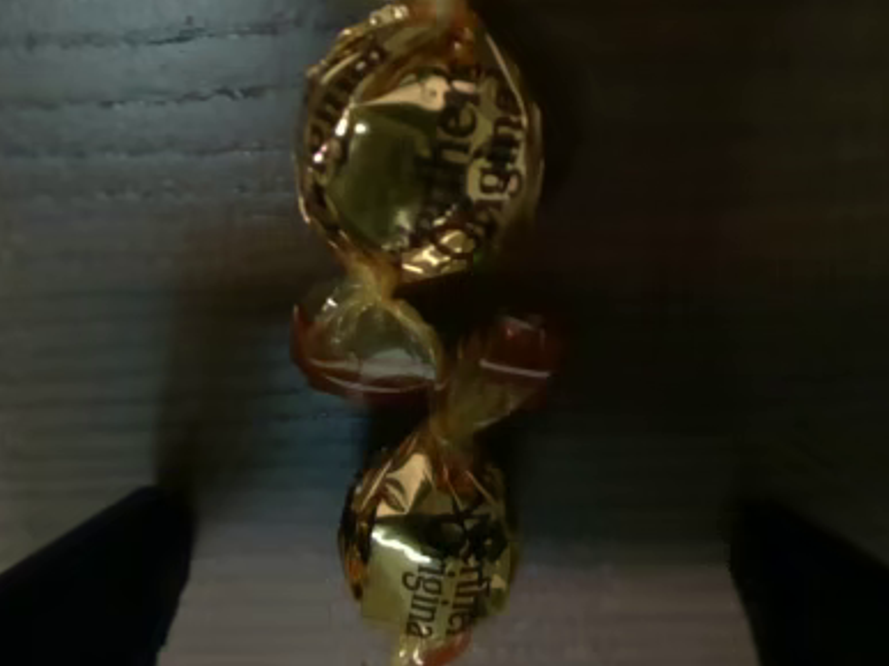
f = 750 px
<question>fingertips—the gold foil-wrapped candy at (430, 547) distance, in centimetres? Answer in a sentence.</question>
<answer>Distance from the claw tips to the gold foil-wrapped candy at (430, 547) is estimated at 1.8 cm.</answer>
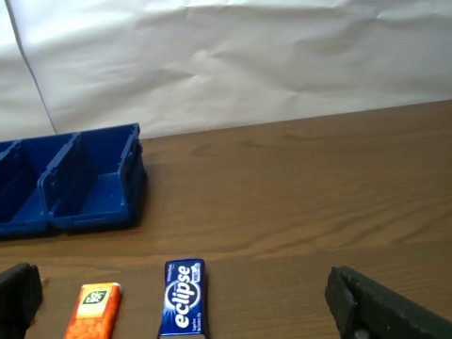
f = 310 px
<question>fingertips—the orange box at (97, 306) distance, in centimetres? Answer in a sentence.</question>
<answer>Distance from the claw tips to the orange box at (97, 306) is estimated at 21.0 cm.</answer>
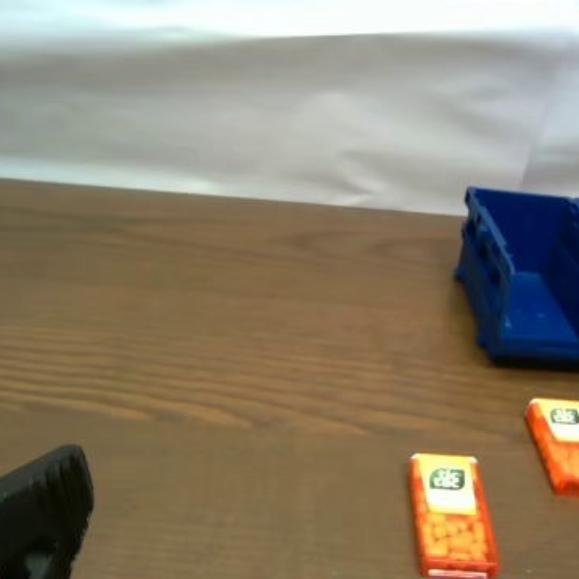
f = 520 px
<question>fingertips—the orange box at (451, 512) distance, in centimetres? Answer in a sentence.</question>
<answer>Distance from the claw tips to the orange box at (451, 512) is estimated at 19.6 cm.</answer>
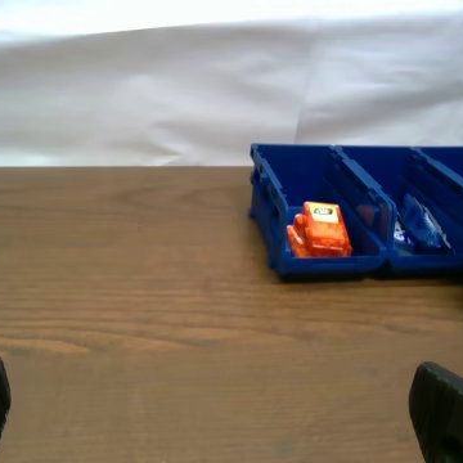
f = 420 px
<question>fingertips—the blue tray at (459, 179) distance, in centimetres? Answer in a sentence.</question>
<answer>Distance from the claw tips to the blue tray at (459, 179) is estimated at 42.1 cm.</answer>
